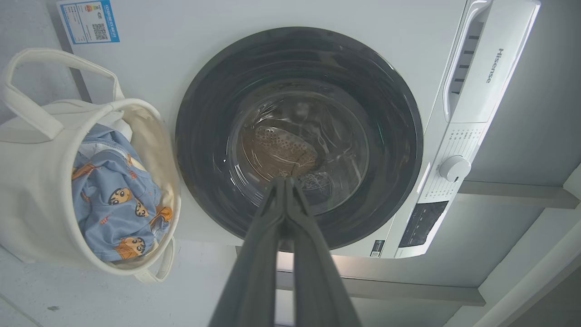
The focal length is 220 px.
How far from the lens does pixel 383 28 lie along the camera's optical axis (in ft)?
1.06

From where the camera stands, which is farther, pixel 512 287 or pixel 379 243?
pixel 512 287

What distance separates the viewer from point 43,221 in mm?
264

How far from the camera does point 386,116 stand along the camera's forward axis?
389 millimetres

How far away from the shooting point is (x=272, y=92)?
15.84 inches

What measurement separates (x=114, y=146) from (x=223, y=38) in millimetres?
252

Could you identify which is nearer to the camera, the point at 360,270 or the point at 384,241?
the point at 384,241

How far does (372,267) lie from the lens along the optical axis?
5.590ft

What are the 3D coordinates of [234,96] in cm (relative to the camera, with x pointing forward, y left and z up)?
(38.3, 9.2, 10.6)

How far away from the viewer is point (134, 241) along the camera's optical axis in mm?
364

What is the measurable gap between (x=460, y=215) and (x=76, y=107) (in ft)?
6.04

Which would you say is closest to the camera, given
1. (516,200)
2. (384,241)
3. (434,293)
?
(384,241)

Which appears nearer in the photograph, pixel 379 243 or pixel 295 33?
pixel 295 33

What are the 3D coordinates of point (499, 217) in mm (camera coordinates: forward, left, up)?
(1378, -1370, -389)

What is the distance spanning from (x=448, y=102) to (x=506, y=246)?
183.3cm

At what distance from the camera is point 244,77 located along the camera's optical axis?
358 millimetres

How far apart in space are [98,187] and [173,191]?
0.605 feet

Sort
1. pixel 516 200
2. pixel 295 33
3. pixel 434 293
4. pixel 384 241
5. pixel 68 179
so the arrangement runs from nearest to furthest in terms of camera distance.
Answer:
pixel 68 179 → pixel 295 33 → pixel 384 241 → pixel 516 200 → pixel 434 293

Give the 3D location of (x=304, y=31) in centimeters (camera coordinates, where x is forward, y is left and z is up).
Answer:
(33.0, -2.4, 18.9)

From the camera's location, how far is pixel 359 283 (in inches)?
68.87

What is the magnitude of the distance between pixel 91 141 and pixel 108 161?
53 mm

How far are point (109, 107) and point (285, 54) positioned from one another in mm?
260

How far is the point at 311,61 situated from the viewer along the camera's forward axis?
1.145 feet
